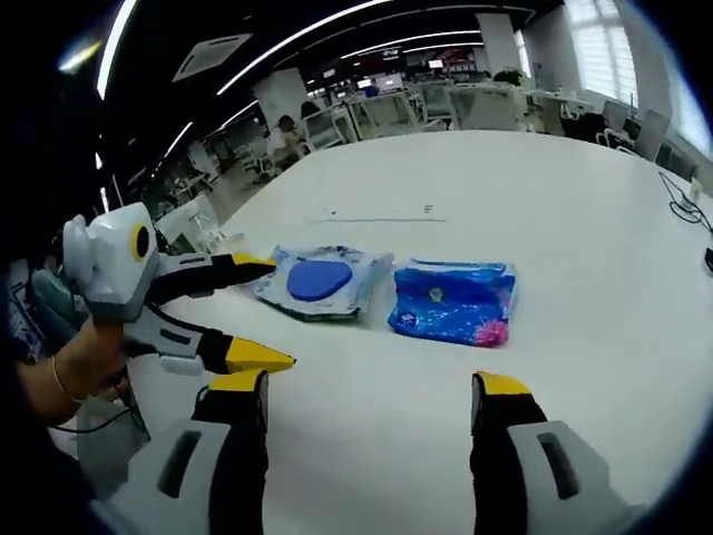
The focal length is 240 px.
camera-to-white power strip located at <379, 214> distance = 42.8 cm
3D distance between the blue tissue packet located at <455, 301> and point <241, 187> = 526.1 cm
Euclidean the white power strip located at <379, 214>–point <469, 419> = 36.2 cm
z offset point <337, 140> from point <496, 353> = 249.4 cm
point <379, 210> or the blue tissue packet located at <455, 301> nearer camera = the blue tissue packet located at <455, 301>
